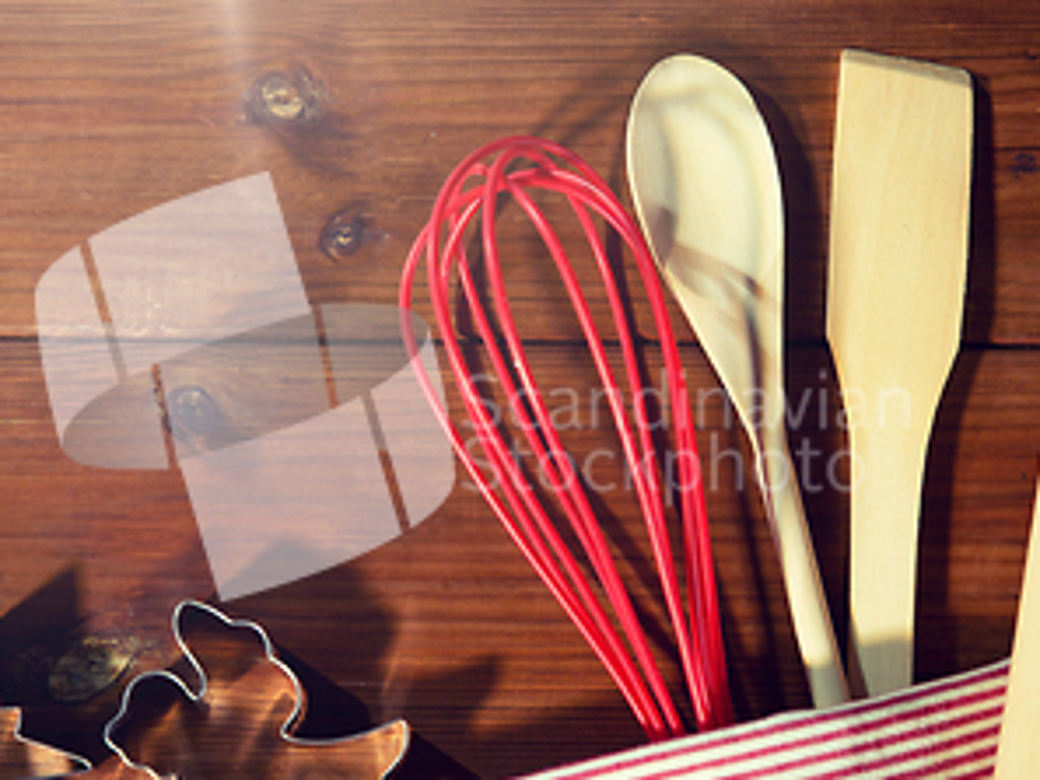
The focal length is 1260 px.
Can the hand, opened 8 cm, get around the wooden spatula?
yes
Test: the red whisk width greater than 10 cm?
no
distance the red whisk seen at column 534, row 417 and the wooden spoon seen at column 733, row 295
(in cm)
approximately 7.4 cm
